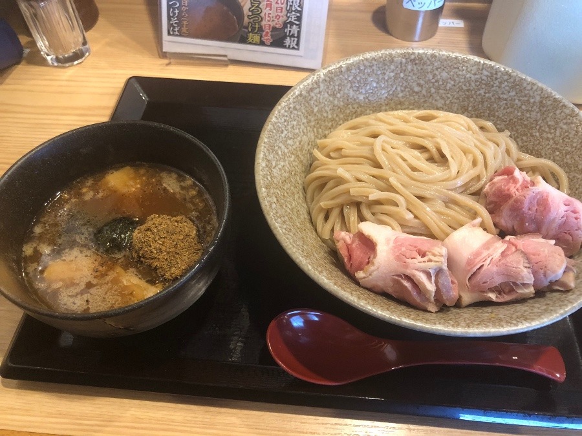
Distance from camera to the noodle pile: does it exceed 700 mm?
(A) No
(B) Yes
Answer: (A)
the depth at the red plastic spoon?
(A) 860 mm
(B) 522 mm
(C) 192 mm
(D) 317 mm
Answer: (D)
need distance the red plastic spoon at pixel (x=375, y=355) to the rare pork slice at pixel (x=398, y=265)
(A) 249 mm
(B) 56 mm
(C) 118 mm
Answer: (B)
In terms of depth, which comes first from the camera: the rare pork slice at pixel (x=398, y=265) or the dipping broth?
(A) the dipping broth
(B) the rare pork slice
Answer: (B)
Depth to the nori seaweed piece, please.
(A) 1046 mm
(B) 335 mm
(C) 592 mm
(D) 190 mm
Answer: (B)
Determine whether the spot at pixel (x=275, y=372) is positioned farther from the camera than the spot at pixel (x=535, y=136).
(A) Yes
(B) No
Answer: (B)
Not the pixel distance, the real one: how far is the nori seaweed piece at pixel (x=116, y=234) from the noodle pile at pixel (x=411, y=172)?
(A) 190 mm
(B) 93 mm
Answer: (A)
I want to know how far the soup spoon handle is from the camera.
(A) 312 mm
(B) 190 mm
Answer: (A)
